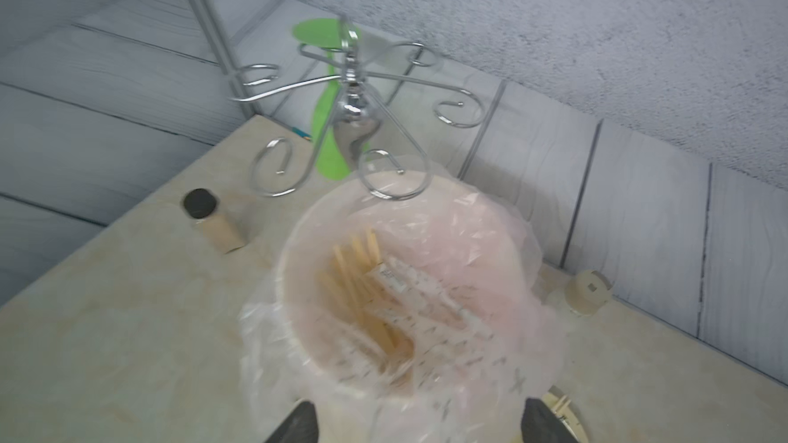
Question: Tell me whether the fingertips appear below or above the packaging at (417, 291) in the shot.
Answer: below

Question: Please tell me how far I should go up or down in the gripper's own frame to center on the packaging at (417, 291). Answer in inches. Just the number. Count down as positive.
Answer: 3.4

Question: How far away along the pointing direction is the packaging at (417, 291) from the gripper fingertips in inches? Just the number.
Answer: 6.9

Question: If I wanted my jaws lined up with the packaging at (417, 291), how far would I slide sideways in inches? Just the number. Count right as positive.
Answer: -0.3

